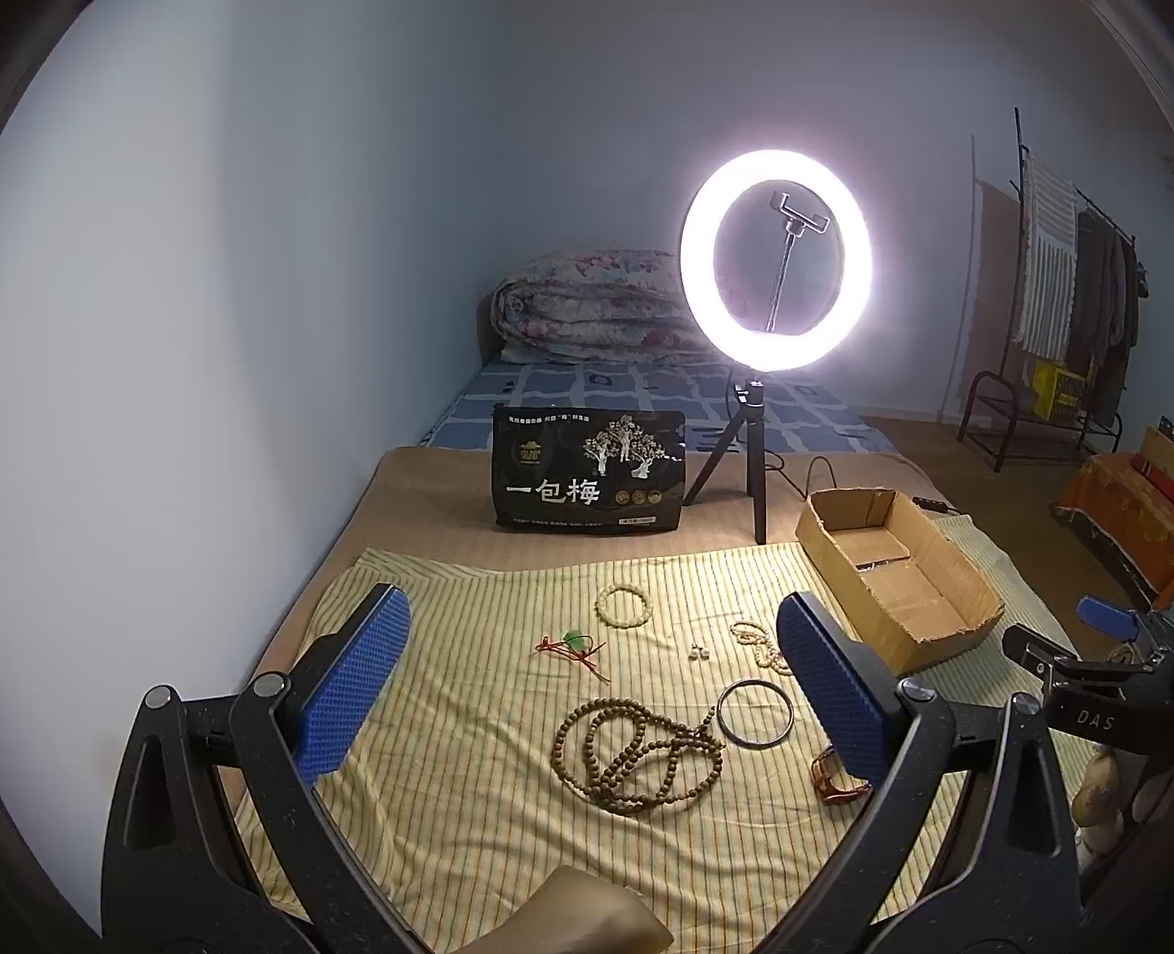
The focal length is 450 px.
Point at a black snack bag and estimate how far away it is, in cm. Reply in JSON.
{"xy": [569, 468], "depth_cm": 53.9}
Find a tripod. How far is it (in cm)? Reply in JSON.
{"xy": [752, 405], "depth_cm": 52.1}
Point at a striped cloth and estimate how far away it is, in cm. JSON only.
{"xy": [446, 796], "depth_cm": 25.5}
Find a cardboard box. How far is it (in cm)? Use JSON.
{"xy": [907, 588], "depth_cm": 43.2}
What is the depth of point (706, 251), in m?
0.408
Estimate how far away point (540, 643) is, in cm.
39.9
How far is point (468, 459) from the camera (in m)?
0.715
